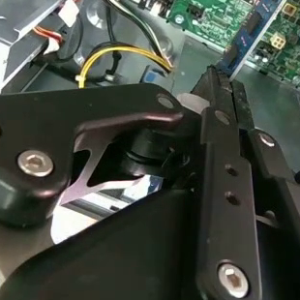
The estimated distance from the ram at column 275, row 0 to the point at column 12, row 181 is 13.5 centimeters.
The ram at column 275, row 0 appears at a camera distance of 15.7 centimeters.
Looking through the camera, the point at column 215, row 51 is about 37.1 centimeters away.
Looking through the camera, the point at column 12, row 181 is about 7.3 centimeters away.
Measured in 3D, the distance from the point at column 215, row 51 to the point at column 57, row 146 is 31.4 centimeters.
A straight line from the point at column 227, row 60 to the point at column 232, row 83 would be 2.0 centimeters long.
